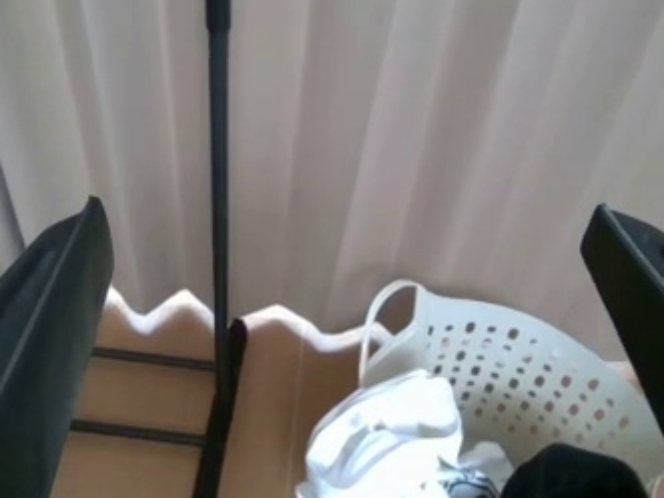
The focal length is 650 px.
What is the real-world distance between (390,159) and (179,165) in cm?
37.1

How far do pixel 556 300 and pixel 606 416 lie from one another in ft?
1.110

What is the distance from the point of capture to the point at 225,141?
0.793 metres

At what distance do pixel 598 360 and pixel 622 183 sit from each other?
0.977 ft

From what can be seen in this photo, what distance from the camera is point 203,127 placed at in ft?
3.489

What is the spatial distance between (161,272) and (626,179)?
2.808ft

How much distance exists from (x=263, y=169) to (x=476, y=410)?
22.59 inches

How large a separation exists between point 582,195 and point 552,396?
0.335 metres

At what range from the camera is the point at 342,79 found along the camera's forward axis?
0.988 meters

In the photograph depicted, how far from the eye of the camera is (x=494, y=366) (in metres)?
1.112

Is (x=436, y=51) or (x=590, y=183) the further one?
(x=590, y=183)

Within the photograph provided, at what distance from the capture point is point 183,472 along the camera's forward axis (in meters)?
1.118

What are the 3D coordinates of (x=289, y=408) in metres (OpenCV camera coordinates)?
(-0.081, 0.304, 1.239)

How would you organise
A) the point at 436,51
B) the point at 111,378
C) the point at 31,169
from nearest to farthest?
the point at 436,51, the point at 31,169, the point at 111,378

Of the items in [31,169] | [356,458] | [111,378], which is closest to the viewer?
[356,458]

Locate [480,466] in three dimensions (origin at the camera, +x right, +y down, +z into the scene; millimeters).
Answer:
(231, 340, 1024)

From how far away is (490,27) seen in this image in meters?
0.908

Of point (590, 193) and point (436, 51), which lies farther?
point (590, 193)

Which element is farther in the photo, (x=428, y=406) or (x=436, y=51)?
(x=436, y=51)

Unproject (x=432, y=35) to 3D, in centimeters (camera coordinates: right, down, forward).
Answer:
(14.1, -30.1, 93.4)

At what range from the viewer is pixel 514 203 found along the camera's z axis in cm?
112.5

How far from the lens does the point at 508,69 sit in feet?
3.071

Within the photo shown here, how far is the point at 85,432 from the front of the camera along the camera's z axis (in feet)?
3.737
